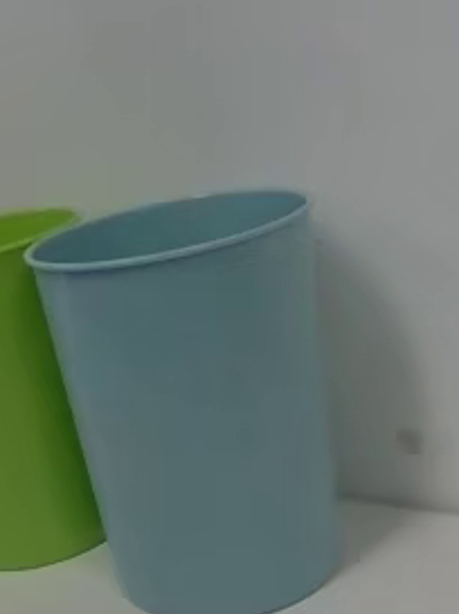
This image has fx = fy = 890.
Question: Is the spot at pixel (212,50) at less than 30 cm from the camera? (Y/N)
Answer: N.

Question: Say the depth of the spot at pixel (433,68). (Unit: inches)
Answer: 20.2 in.

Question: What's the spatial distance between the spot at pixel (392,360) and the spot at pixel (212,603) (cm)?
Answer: 19.3 cm.

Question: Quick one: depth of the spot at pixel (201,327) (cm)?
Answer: 44.9 cm.

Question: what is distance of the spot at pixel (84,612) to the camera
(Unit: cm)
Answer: 52.7 cm.

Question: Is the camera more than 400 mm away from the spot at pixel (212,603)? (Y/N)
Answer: Y.

